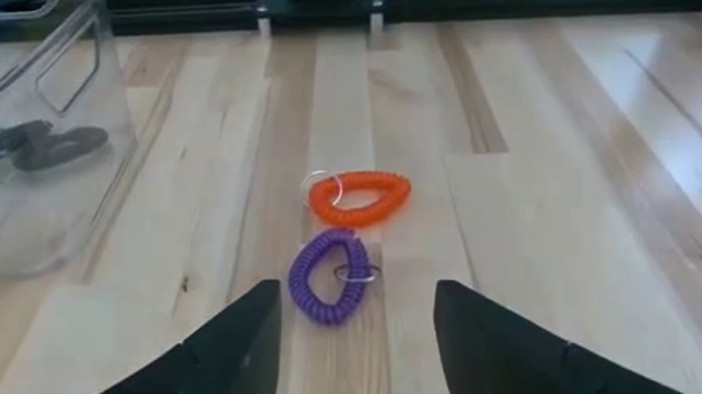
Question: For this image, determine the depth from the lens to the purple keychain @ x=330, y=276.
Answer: Estimated at 0.259 meters.

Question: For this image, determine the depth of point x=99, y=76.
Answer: Estimated at 0.291 meters.

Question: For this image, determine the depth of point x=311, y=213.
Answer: Estimated at 0.297 meters.

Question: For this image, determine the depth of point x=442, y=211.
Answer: Estimated at 0.296 meters.

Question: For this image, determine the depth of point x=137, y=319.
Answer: Estimated at 0.240 meters.

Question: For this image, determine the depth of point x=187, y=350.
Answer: Estimated at 0.070 meters.

